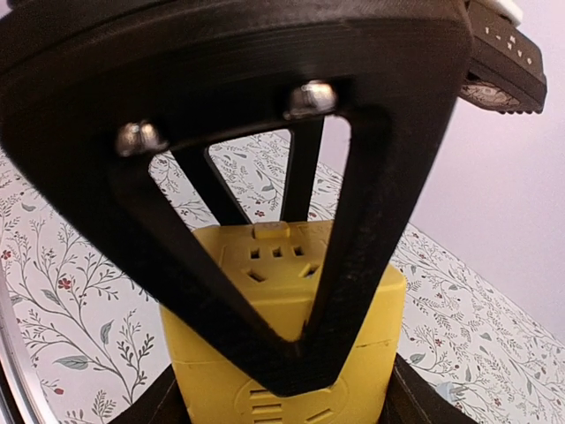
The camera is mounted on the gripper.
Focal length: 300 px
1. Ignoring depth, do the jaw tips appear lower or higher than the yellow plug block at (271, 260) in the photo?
lower
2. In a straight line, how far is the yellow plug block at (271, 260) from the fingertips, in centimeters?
4
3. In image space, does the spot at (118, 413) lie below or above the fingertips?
below
